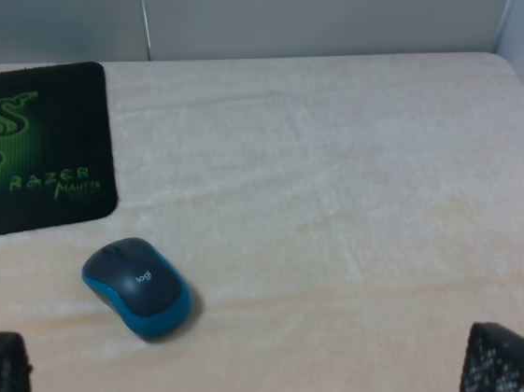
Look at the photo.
> How far must the arm move sideways so the gripper is aligned with the mouse? Give it in cm. Roughly is fine. Return JSON. Positive means right.
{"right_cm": -7}
> find the forward offset of the mouse from the fingertips along the approach axis
Give it in cm. Roughly is fine. Return JSON.
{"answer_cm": 26}
